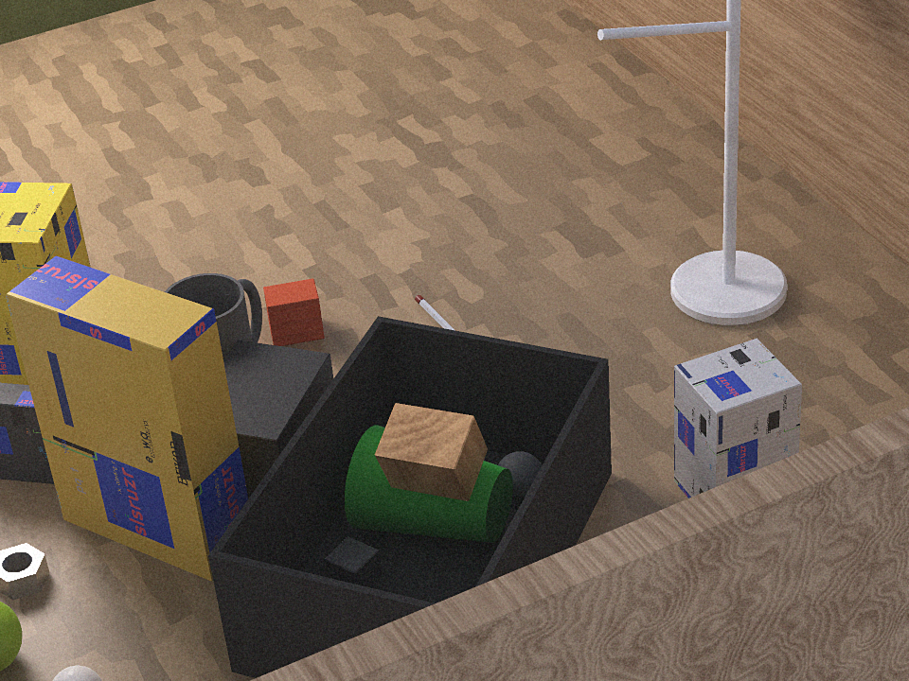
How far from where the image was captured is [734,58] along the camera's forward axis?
163.7 cm

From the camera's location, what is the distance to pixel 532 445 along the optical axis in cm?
160.8

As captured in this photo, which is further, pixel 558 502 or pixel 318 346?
pixel 318 346

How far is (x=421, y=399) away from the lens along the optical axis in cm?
162.6

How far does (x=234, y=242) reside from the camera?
191.7cm

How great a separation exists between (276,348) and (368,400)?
0.319 feet

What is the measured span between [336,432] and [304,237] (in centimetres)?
41.5

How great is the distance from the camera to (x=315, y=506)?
1531 millimetres

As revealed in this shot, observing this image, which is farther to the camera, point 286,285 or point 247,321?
point 286,285

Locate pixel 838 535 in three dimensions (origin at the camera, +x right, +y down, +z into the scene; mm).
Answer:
(169, 86, 850)

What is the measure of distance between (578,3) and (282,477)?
0.97 m

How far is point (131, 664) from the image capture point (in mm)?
1466

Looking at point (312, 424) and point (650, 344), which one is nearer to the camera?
point (312, 424)

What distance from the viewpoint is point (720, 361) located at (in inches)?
59.60

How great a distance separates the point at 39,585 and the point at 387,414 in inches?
12.64

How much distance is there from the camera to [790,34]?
1860mm

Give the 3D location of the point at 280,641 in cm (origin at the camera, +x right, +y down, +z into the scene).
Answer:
(-12.6, 21.9, 140.7)
